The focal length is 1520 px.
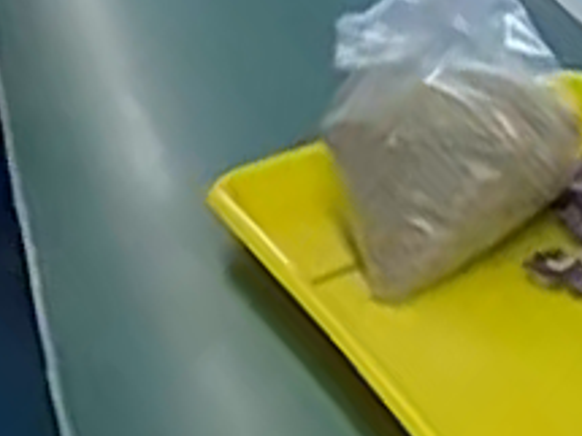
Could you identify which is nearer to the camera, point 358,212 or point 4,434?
point 358,212

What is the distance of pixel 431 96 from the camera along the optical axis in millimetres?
790

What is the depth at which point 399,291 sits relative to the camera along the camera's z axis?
0.781 m

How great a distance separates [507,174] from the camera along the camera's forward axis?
76.5 centimetres

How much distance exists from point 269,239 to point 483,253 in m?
0.126

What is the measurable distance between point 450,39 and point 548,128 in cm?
7.6

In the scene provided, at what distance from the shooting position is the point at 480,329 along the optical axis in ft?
2.427

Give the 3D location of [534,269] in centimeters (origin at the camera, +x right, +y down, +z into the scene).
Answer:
(12.4, 2.6, 76.9)

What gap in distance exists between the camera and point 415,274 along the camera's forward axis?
78.2 centimetres

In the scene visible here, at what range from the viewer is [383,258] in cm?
79.9

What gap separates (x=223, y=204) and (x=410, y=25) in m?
0.149

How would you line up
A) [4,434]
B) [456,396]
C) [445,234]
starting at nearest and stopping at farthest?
[456,396] → [445,234] → [4,434]

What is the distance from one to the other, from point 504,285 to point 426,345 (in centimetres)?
6.3

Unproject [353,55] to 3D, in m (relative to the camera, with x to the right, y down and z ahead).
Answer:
(0.032, -0.084, 0.784)

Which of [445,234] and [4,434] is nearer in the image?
[445,234]

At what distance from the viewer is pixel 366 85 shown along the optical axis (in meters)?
0.797

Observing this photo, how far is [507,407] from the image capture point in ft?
2.196

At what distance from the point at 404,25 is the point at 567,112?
0.099 m

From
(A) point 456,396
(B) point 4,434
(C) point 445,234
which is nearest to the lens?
(A) point 456,396

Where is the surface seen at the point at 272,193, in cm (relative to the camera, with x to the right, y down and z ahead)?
(-1.0, -1.3, 84.4)

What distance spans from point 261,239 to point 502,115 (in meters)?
0.158

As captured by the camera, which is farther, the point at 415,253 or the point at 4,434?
the point at 4,434

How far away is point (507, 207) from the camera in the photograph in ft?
2.543
